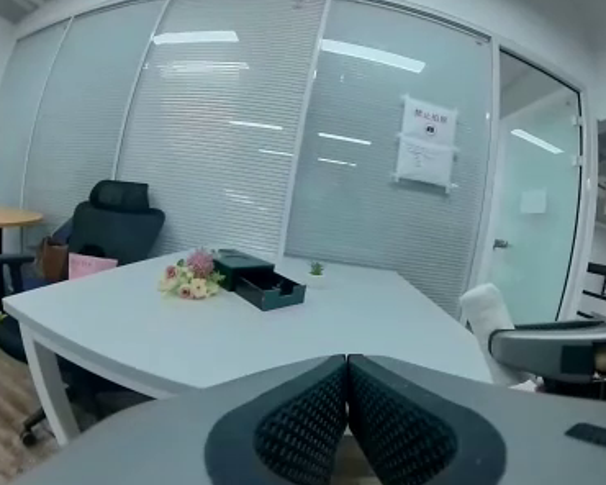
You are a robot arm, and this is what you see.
I need to know which is nearer the camera, pixel (428, 254) or pixel (220, 256).
Answer:
Pixel (220, 256).
camera to pixel (492, 179) distance pls
(in cm)
Answer:
118 centimeters.
In the actual world, pixel (523, 63) is how far from pixel (122, 233)? (in cm)
Answer:
284 centimeters.
